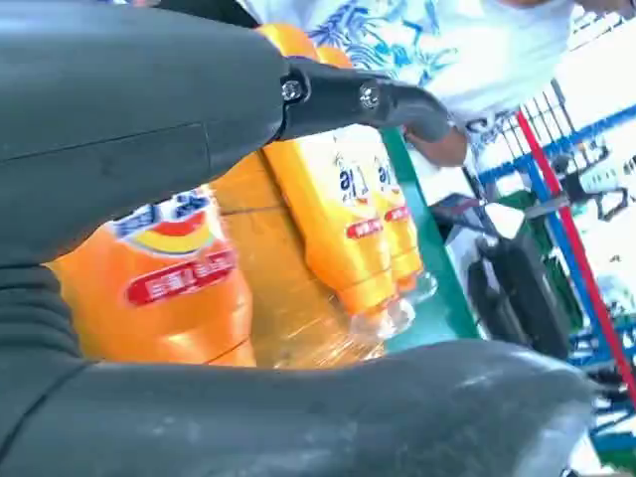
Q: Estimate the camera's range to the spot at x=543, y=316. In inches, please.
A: about 30 in
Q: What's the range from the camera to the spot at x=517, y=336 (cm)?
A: about 71 cm
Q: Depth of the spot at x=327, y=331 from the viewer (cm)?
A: about 37 cm
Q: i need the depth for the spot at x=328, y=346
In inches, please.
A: about 14 in
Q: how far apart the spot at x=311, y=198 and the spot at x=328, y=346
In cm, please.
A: about 13 cm
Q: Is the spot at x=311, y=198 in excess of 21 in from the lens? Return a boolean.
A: false
